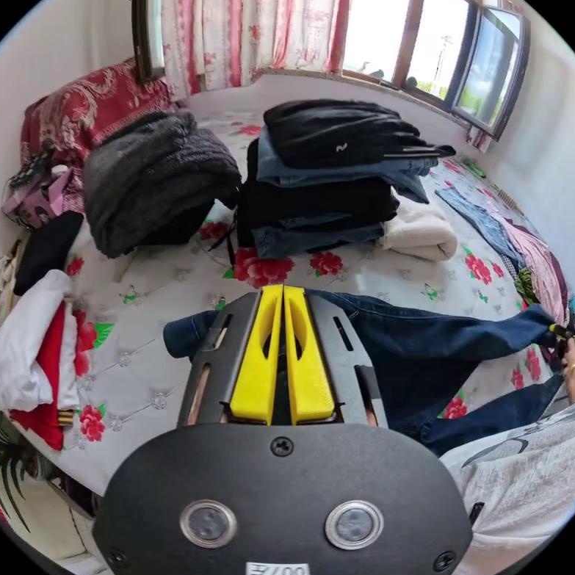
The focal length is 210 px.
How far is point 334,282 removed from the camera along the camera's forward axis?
0.503 meters

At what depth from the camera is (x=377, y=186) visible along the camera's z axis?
346mm

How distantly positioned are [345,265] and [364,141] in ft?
1.044

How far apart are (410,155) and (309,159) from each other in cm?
18.6

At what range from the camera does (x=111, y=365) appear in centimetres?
34.0

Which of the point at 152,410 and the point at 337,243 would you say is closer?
the point at 152,410

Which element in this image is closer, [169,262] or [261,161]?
[261,161]

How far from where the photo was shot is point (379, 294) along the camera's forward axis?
1.616 feet

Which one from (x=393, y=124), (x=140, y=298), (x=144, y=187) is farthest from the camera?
(x=140, y=298)

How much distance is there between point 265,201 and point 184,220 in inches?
8.82

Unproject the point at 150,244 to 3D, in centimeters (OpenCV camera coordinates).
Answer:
(-39.5, -12.3, 51.3)

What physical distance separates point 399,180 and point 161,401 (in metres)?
0.625

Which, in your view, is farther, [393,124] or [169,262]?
[169,262]

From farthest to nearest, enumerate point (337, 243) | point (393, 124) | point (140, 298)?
1. point (337, 243)
2. point (140, 298)
3. point (393, 124)

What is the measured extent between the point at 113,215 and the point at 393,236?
2.267 ft

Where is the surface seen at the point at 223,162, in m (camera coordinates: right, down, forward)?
(-0.136, -0.266, 0.382)

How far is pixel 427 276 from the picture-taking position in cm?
54.0

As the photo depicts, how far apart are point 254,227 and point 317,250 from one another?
7.30 inches

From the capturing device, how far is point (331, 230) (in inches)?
19.63

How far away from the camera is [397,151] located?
11.04 inches

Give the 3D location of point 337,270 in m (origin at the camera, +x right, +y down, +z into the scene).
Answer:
(0.129, -0.044, 0.524)

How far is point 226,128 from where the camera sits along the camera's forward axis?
1.116 m

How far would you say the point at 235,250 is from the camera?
21.08 inches
